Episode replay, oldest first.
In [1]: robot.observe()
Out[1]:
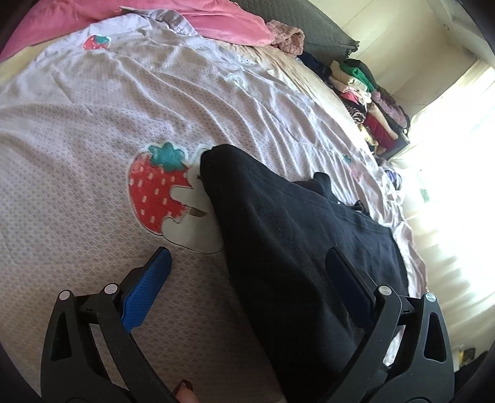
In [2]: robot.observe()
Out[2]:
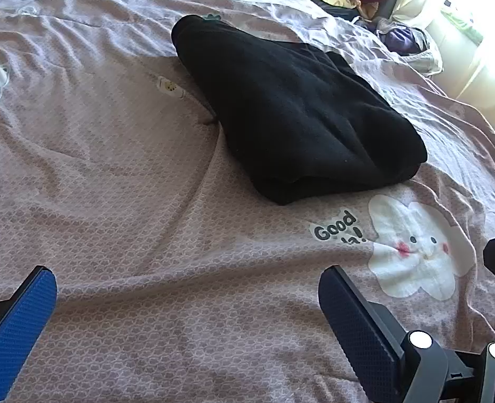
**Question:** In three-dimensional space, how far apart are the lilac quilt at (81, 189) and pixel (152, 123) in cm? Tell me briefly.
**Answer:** Around 9.6 cm.

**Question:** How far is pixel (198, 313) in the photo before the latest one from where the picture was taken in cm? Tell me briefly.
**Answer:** It's about 10.0 cm away.

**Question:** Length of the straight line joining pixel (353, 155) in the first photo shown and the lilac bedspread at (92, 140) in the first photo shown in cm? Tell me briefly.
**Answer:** I'd say 50.8 cm.

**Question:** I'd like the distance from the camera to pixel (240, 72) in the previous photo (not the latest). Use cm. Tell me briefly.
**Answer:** Approximately 27.8 cm.

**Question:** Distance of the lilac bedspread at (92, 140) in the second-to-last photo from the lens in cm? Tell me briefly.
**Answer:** I'd say 10.7 cm.

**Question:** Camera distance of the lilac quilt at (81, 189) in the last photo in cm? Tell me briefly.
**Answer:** That's 19.9 cm.

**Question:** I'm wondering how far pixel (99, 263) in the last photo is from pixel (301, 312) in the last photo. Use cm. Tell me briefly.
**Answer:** About 12.3 cm apart.

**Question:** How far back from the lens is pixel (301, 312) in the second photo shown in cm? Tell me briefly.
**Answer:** The camera is 18.9 cm from pixel (301, 312) in the second photo shown.

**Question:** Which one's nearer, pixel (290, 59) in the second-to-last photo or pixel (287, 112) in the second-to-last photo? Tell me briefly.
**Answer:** Pixel (287, 112) in the second-to-last photo is closer.

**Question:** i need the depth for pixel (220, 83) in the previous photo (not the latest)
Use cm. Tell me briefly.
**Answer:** 23.4 cm from the camera.

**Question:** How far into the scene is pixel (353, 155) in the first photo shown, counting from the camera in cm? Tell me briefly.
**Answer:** Approximately 42.4 cm.

